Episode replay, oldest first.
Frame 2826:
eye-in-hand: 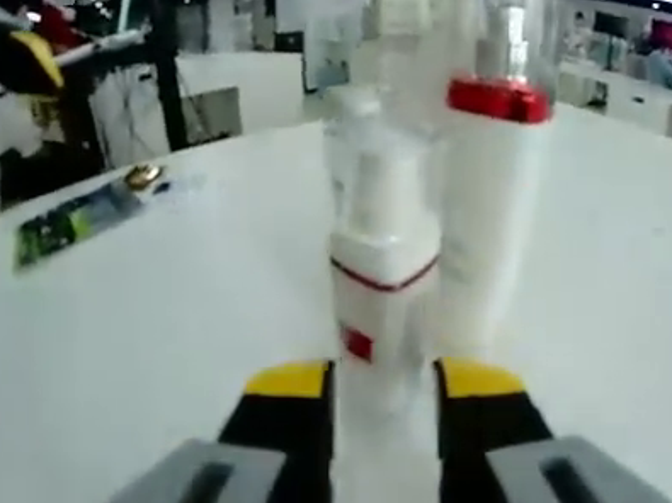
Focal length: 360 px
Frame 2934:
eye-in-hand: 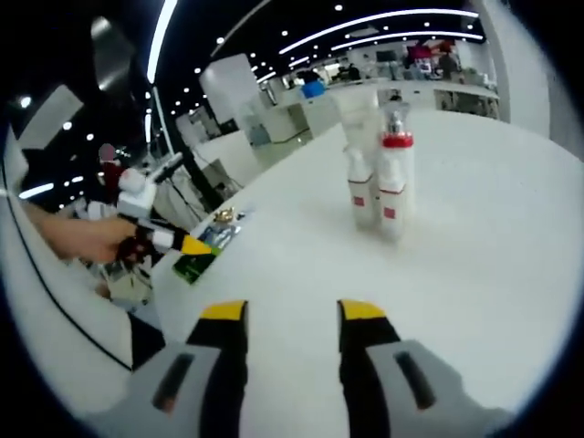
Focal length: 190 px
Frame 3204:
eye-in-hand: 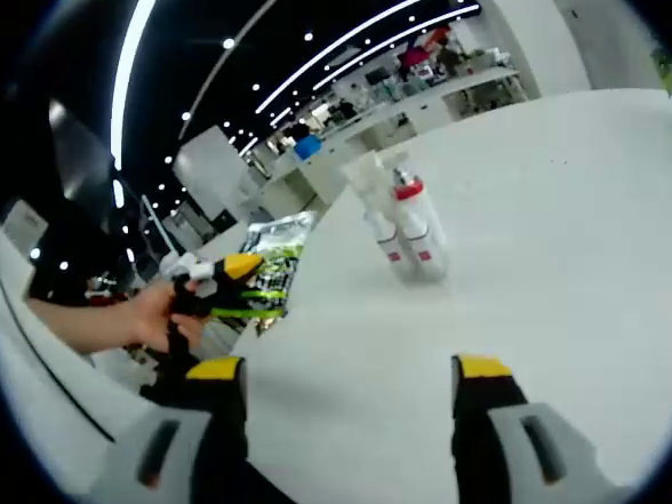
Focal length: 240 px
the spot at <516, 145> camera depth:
425 mm
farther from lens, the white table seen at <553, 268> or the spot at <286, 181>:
The spot at <286, 181>
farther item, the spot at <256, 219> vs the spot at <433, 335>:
The spot at <256, 219>
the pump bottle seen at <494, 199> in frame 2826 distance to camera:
117 mm
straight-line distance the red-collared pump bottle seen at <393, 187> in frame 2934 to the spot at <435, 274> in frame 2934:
117 mm
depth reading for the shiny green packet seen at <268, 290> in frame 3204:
256 mm
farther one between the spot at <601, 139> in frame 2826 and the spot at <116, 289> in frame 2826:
The spot at <601, 139> in frame 2826
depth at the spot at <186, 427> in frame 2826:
143 mm
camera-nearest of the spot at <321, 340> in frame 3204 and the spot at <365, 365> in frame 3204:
The spot at <365, 365> in frame 3204
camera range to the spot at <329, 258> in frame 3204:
554 mm
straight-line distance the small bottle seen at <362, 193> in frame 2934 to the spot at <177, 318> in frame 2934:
352 mm
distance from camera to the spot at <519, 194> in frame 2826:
116 mm
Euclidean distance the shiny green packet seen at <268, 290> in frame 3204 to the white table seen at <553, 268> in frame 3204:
343 mm
